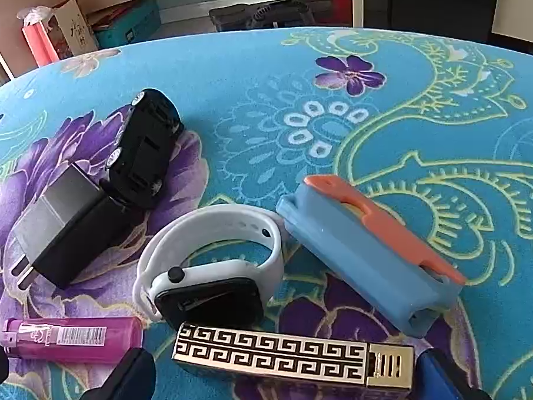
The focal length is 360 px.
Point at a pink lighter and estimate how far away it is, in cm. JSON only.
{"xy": [69, 339], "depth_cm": 13.0}
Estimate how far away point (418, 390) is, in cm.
10.8
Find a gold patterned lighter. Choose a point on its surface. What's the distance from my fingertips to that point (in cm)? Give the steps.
Where the fingertips would meet: pixel (284, 353), depth: about 12.9 cm
Gold patterned lighter: pixel (353, 366), depth: about 10.8 cm
Forward = object depth - fingertip depth = 10.8 - 12.9 = -2.1 cm
Right of the fingertips: about 2.2 cm
Down from the fingertips: about -0.1 cm
Distance = sqrt(forward^2 + right^2 + down^2) = sqrt((-2.1)^2 + 2.2^2 + (-0.1)^2) = 3.0 cm
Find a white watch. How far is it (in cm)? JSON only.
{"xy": [219, 294], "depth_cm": 11.8}
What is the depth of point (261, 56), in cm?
23.0
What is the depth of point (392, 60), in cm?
20.7
